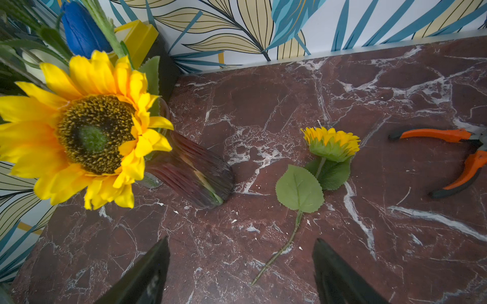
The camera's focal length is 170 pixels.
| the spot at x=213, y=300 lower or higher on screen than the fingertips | Lower |
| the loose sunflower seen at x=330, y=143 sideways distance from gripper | Right: 146 millimeters |
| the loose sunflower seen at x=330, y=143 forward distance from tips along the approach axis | 190 millimeters |
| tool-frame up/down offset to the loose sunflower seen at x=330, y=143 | Down: 27 millimeters |
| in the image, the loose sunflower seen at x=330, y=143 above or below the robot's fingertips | Above |
